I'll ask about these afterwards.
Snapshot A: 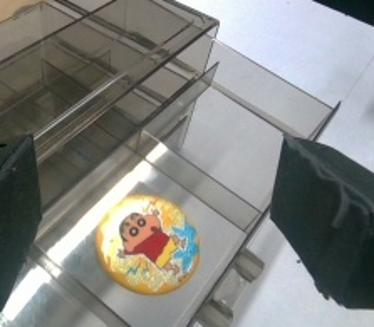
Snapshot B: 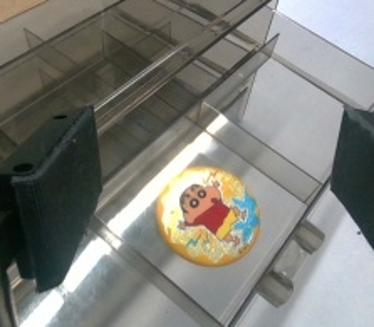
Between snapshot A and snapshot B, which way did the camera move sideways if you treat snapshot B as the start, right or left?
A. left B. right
B. right
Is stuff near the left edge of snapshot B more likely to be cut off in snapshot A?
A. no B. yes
B. yes
